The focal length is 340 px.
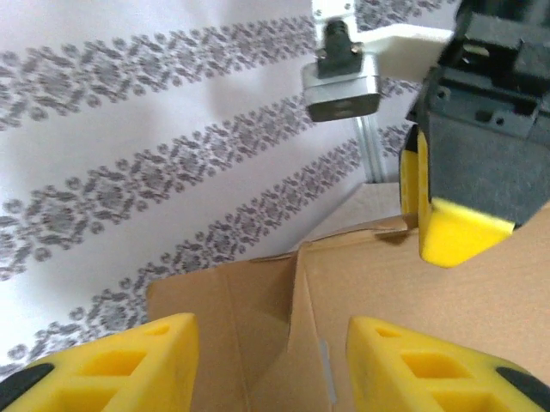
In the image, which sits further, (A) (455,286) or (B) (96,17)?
(B) (96,17)

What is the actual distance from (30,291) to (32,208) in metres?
0.086

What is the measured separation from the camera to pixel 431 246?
15.4cm

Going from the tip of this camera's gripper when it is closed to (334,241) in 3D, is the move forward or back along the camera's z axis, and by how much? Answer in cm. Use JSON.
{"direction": "forward", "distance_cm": 8.7}

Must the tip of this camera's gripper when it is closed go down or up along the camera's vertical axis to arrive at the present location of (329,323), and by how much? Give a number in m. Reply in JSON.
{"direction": "down", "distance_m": 0.029}

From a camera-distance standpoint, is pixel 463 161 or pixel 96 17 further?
pixel 96 17

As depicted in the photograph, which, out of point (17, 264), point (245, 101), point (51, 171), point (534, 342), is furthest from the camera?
point (245, 101)

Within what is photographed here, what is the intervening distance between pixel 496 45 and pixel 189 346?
153 mm

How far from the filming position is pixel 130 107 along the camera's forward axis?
41.8cm

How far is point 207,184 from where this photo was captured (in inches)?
19.67

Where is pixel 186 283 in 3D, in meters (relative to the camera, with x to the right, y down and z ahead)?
(-0.050, 0.045, 0.201)

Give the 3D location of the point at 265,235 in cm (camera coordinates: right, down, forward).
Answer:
(-0.7, 4.6, 57.8)

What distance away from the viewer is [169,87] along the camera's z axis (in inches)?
18.00

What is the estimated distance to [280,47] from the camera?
0.610 m

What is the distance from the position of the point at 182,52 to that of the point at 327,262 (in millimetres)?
407

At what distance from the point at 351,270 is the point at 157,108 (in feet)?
1.192

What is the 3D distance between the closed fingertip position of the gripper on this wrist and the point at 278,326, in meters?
0.107

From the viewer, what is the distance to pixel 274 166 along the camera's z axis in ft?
1.966

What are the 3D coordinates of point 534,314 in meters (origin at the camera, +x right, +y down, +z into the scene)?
(0.144, 0.057, 0.181)

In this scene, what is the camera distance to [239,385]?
195mm

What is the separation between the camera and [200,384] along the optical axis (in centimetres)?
19.8

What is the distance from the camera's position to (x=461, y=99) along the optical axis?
5.59 inches

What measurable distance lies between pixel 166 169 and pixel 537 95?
403 mm

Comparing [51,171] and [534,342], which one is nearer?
[534,342]

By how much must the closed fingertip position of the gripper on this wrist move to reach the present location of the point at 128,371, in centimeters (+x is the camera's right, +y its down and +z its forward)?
(-3.1, 0.1, -2.2)

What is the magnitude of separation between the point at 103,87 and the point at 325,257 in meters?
0.353

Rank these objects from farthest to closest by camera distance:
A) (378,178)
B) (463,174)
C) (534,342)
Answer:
(378,178) → (534,342) → (463,174)
